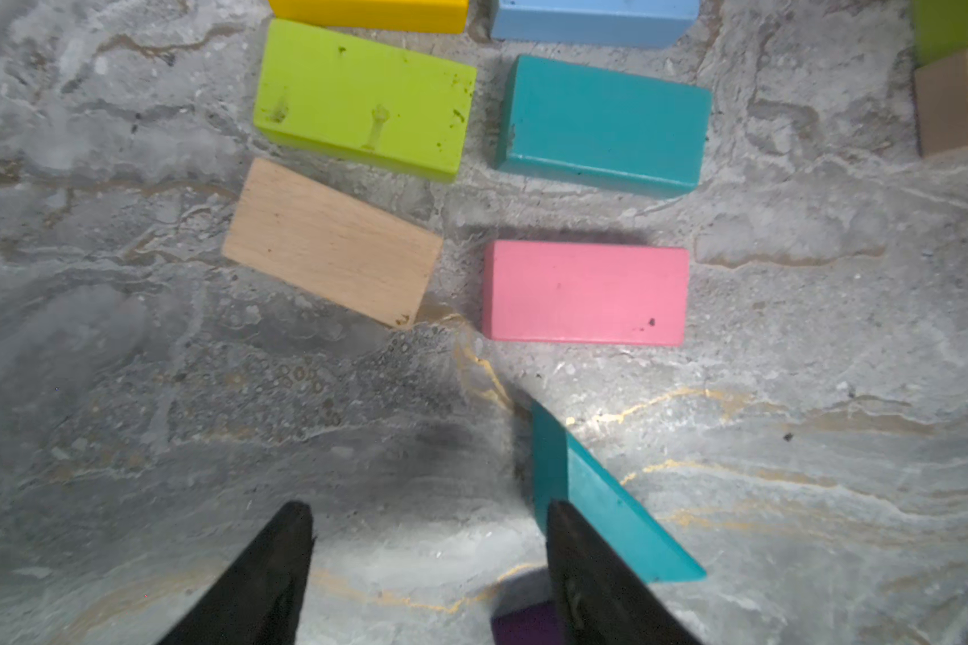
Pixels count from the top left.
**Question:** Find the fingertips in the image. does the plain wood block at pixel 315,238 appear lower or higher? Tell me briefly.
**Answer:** In the image, the plain wood block at pixel 315,238 appears higher than the fingertips.

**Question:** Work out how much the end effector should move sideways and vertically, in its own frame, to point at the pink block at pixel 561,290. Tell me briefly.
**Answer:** You'd move 0.040 m to the right and 0.041 m up.

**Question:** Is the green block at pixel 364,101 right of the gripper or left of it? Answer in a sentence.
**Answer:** The side of the gripper that the green block at pixel 364,101 is on is the left.

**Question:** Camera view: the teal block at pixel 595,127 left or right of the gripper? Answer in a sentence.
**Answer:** Aligning the TCP with the teal block at pixel 595,127 requires a shift to the right.

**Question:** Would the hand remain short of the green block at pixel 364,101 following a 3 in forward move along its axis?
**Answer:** no

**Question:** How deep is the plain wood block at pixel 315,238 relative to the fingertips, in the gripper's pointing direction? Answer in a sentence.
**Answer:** The approach depth from the fingertips to the plain wood block at pixel 315,238 is about 0.047 m.

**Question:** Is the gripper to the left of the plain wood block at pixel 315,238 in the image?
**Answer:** no

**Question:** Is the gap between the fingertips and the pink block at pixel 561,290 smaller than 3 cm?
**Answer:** no

